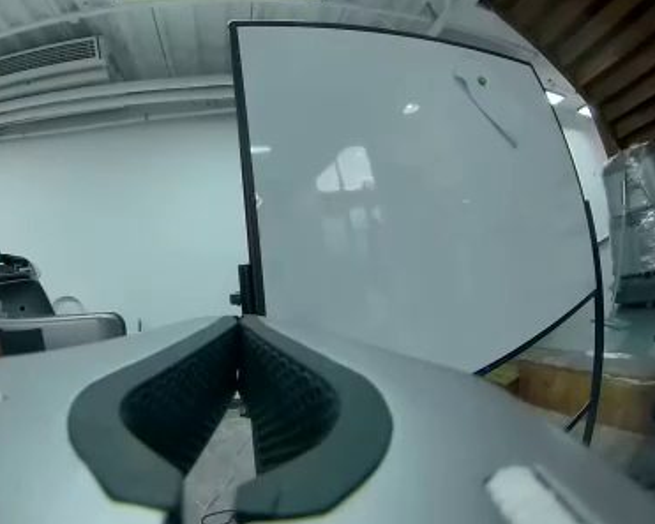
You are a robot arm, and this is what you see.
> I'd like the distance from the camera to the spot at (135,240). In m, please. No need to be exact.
1.9
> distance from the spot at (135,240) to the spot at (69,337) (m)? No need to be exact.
2.3
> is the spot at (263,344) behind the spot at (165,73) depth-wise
no
